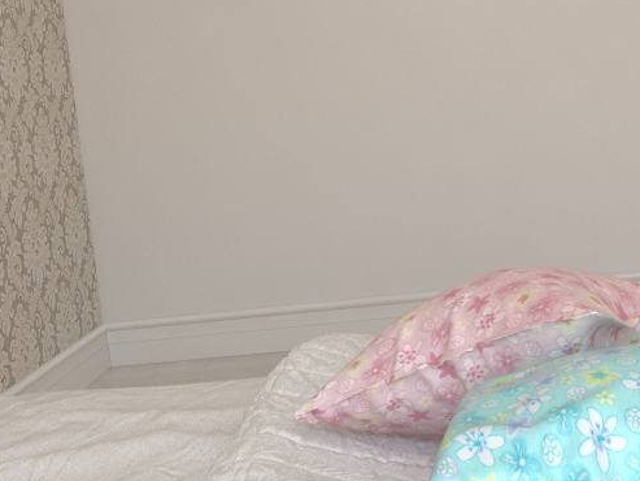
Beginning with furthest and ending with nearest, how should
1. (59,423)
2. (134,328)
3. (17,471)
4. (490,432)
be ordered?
(134,328) > (59,423) > (17,471) > (490,432)

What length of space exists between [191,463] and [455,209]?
2705mm

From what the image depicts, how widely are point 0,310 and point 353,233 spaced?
1268mm

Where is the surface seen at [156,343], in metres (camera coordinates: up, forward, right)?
(-0.36, 4.13, -0.58)

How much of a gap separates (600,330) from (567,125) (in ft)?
9.46

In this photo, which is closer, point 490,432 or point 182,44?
point 490,432

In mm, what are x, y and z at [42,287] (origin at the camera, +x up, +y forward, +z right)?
(-148, 3623, -874)

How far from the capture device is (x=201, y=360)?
410 cm

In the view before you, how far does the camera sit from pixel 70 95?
4.02 meters

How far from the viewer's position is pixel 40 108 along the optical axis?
3.73 m

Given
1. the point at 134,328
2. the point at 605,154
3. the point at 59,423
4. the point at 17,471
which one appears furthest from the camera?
the point at 134,328

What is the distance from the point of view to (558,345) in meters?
1.05

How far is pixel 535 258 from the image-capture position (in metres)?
3.94

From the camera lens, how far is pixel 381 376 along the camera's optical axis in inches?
46.9

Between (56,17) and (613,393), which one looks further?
(56,17)

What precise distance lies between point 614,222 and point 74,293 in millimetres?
1821

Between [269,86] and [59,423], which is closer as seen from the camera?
[59,423]

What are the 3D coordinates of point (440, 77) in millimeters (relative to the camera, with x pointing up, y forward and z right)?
(553, 3890, 412)

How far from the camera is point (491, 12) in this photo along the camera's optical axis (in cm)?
384

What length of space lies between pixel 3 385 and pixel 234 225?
1.07m

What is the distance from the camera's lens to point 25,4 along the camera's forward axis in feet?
12.0

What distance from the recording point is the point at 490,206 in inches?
155

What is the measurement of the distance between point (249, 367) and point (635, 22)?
171 cm
